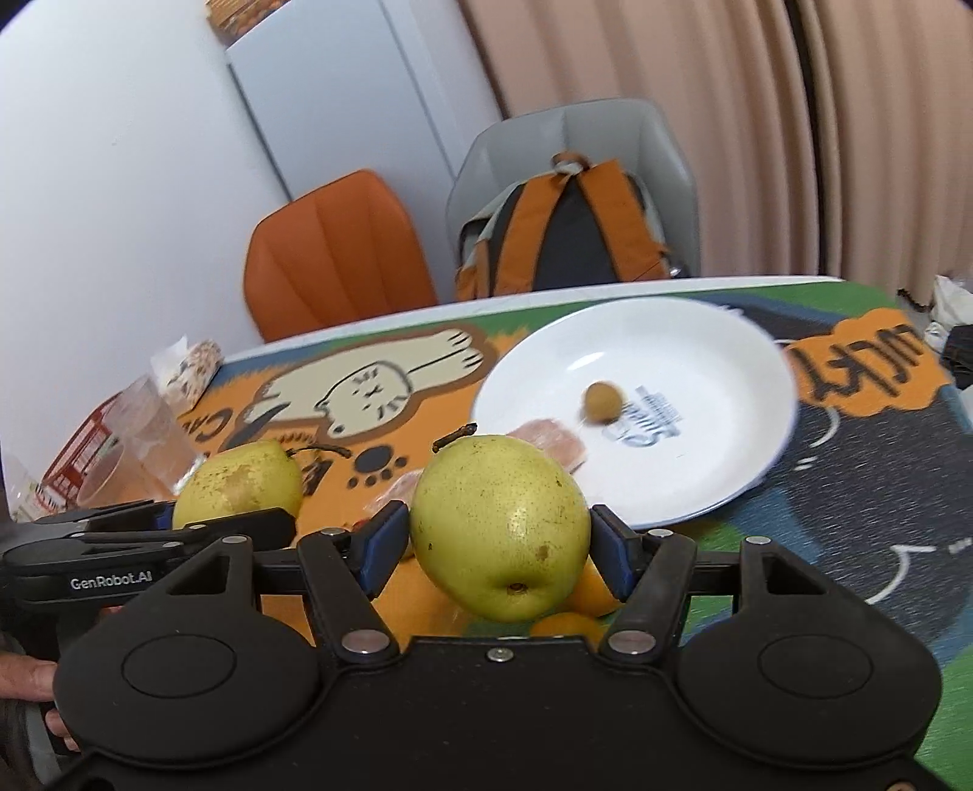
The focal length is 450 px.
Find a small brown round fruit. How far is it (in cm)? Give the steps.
Position in the image: (602, 399)
Edges: (601, 423), (605, 382)
Apparent size = √((605 - 601)² + (423 - 382)²) = 41 px
Physical size ≈ 2.7 cm
Depth = focal length × physical size / apparent size = 450 × 2.7 / 41 = 29.6 cm
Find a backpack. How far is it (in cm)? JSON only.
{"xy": [579, 223], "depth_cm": 66.1}
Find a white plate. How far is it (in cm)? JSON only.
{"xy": [707, 418], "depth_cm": 27.3}
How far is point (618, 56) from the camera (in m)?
1.044
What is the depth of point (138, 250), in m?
0.722
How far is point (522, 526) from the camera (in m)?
0.116
